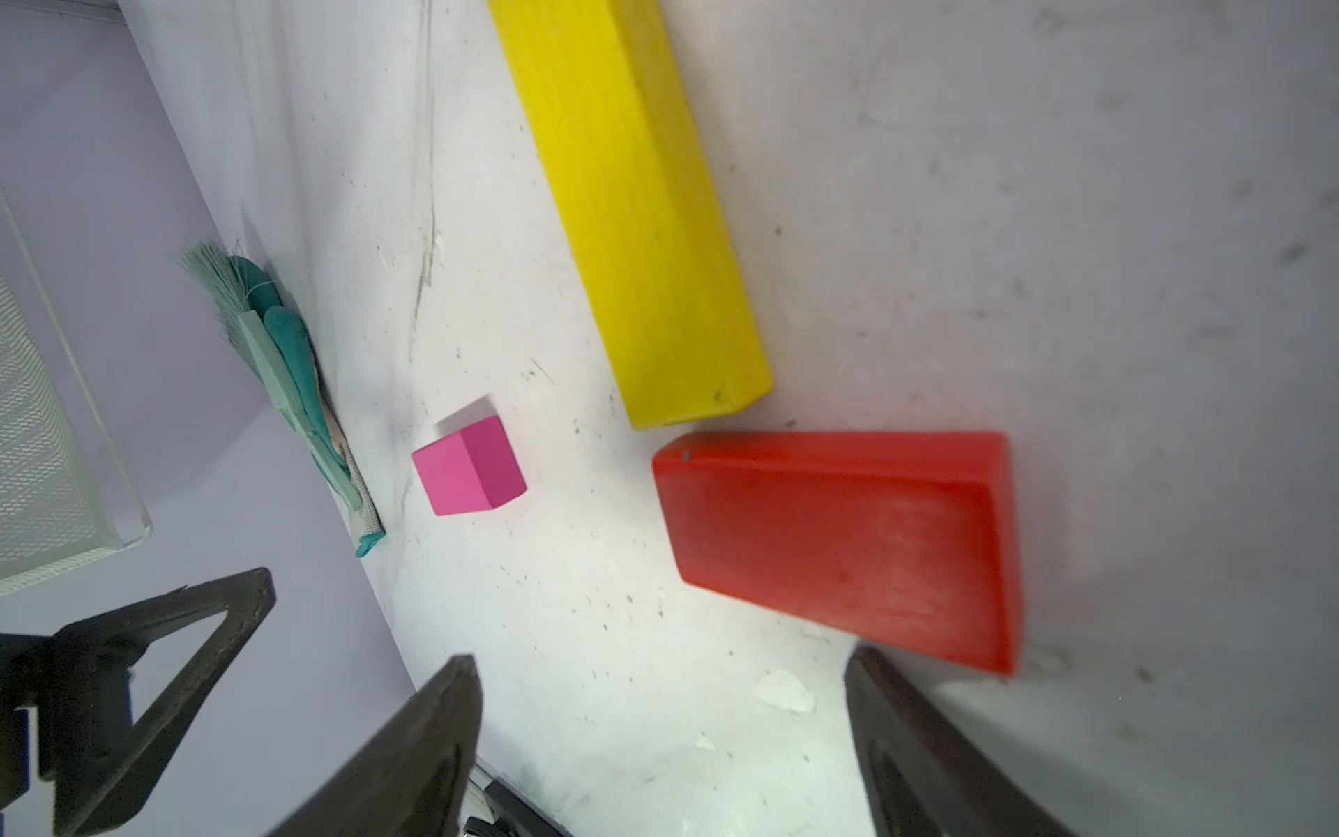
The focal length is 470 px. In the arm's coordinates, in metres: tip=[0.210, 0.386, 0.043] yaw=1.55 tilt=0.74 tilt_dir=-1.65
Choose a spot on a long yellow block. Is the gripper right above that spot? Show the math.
Long yellow block: at (588, 50)
Spot straight below the gripper: (742, 596)
Offset right in the image: about -0.029 m
Offset up in the image: about 0.104 m
Image right, in the arm's axes = (cos(yaw), sin(yaw)) = (cos(1.55), sin(1.55)) = (0.021, 1.000)
Image up, in the arm's axes = (-sin(yaw), cos(yaw)) = (-1.000, 0.021)
Move = offset right * image right + offset up * image up = -0.029 * (0.021, 1.000) + 0.104 * (-1.000, 0.021) = (-0.105, -0.027) m
Target = tip + move = (0.210, 0.386) + (-0.105, -0.027) = (0.105, 0.359) m
Length of the move = sqrt((-0.105)^2 + (-0.027)^2) = 0.108 m
Lined up (within 0.02 m)? 0.108 >= 0.02, so no
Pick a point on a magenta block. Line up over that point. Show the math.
Magenta block: at (467, 466)
Spot straight below the gripper: (742, 596)
Offset right in the image: about -0.100 m
Offset up in the image: about 0.001 m
Image right, in the arm's axes = (cos(yaw), sin(yaw)) = (cos(1.55), sin(1.55)) = (0.021, 1.000)
Image up, in the arm's axes = (-sin(yaw), cos(yaw)) = (-1.000, 0.021)
Move = offset right * image right + offset up * image up = -0.100 * (0.021, 1.000) + 0.001 * (-1.000, 0.021) = (-0.003, -0.100) m
Target = tip + move = (0.210, 0.386) + (-0.003, -0.100) = (0.207, 0.286) m
Length of the move = sqrt((-0.003)^2 + (-0.100)^2) = 0.100 m
Lined up before moving (within 0.02 m)? 0.100 >= 0.02, so no
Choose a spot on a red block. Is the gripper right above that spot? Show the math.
Red block: at (853, 530)
Spot straight below the gripper: (742, 596)
Offset right in the image: about 0.026 m
Offset up in the image: about 0.040 m
Image right, in the arm's axes = (cos(yaw), sin(yaw)) = (cos(1.55), sin(1.55)) = (0.021, 1.000)
Image up, in the arm's axes = (-sin(yaw), cos(yaw)) = (-1.000, 0.021)
Move = offset right * image right + offset up * image up = 0.026 * (0.021, 1.000) + 0.040 * (-1.000, 0.021) = (-0.039, 0.027) m
Target = tip + move = (0.210, 0.386) + (-0.039, 0.027) = (0.171, 0.413) m
Length of the move = sqrt((-0.039)^2 + 0.027^2) = 0.047 m
Lined up (within 0.02 m)? 0.047 >= 0.02, so no
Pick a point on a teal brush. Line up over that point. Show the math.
Teal brush: at (206, 263)
Spot straight below the gripper: (742, 596)
Offset right in the image: about -0.404 m
Offset up in the image: about 0.038 m
Image right, in the arm's axes = (cos(yaw), sin(yaw)) = (cos(1.55), sin(1.55)) = (0.021, 1.000)
Image up, in the arm's axes = (-sin(yaw), cos(yaw)) = (-1.000, 0.021)
Move = offset right * image right + offset up * image up = -0.404 * (0.021, 1.000) + 0.038 * (-1.000, 0.021) = (-0.046, -0.403) m
Target = tip + move = (0.210, 0.386) + (-0.046, -0.403) = (0.164, -0.017) m
Length of the move = sqrt((-0.046)^2 + (-0.403)^2) = 0.406 m
Lined up before moving (within 0.02 m)? 0.406 >= 0.02, so no
